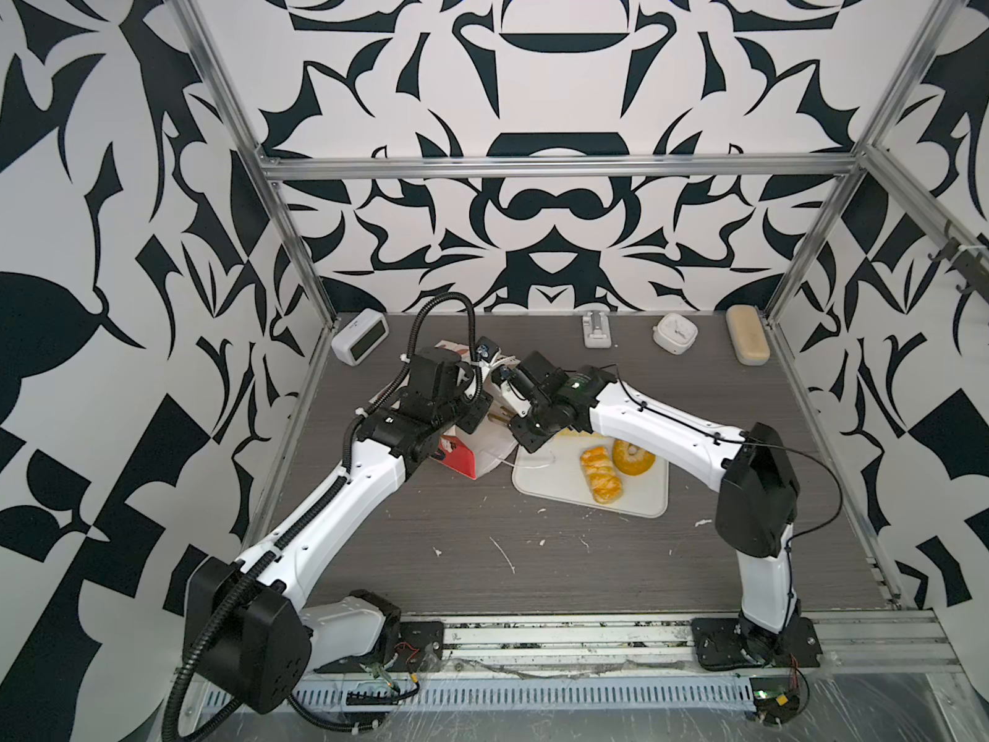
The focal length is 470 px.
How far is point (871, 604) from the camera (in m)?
0.803
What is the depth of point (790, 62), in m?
0.825
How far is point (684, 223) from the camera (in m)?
1.076
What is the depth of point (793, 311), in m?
1.210
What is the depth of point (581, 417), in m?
0.620
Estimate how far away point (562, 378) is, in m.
0.682
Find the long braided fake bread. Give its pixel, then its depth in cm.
(602, 474), 89.6 cm
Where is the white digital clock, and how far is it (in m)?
(358, 341), 1.087 m
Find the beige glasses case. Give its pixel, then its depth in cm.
(750, 342), 112.5 cm
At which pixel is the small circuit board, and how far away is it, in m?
(774, 695), 0.715 m
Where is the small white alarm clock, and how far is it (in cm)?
(674, 332), 115.0 cm
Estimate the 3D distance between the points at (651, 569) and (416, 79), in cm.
97.0
